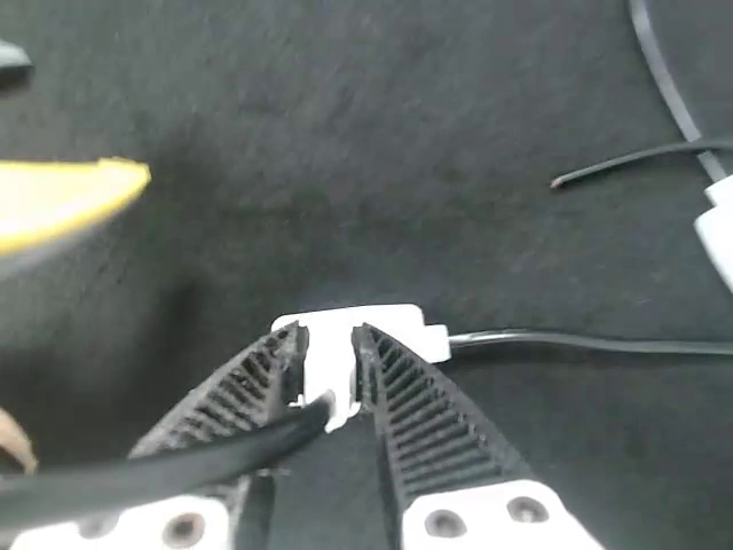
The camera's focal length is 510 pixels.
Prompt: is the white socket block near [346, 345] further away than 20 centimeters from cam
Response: No

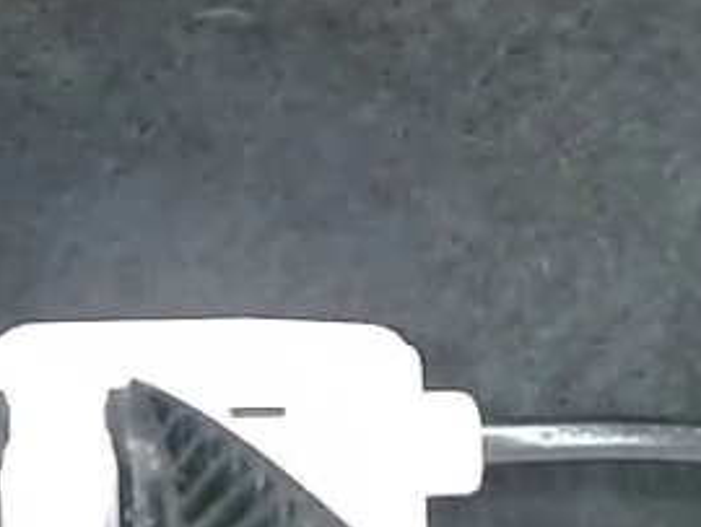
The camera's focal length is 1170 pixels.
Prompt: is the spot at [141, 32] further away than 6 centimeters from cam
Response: Yes

